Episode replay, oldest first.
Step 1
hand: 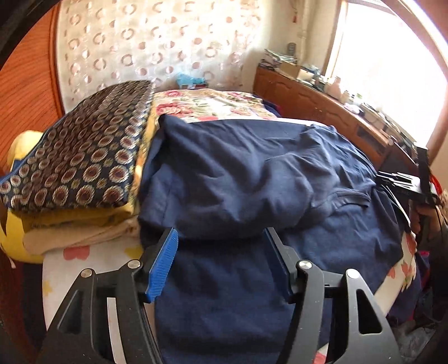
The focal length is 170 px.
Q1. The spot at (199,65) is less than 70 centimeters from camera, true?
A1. No.

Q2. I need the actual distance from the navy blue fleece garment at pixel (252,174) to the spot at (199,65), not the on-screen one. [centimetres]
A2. Roughly 194.5 centimeters.

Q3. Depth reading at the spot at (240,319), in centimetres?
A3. Roughly 10.4 centimeters.

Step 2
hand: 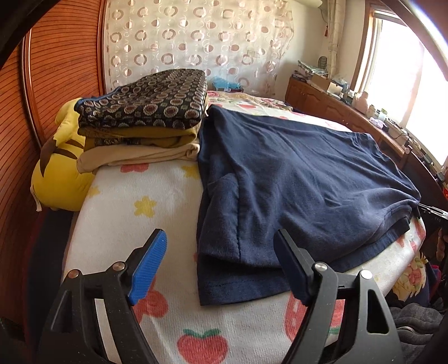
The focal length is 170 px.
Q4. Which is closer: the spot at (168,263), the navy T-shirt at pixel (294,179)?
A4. The spot at (168,263).

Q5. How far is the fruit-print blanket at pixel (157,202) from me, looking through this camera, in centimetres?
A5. Roughly 16.4 centimeters.

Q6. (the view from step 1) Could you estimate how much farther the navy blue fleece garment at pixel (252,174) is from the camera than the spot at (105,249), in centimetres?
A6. Roughly 8.4 centimeters.

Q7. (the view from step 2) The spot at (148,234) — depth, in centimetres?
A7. Roughly 13.8 centimeters.

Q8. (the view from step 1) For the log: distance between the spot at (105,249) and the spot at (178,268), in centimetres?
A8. Roughly 7.5 centimeters.

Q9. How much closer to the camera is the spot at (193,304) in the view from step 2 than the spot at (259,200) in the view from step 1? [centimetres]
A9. 7.3 centimeters.

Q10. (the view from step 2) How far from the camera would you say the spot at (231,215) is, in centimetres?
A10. Roughly 13.6 centimeters.

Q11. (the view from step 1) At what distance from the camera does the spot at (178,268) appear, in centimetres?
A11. Roughly 13.0 centimeters.

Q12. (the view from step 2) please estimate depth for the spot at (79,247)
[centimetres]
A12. Roughly 11.3 centimeters.

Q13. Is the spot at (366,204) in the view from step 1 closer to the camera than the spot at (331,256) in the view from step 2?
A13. No.

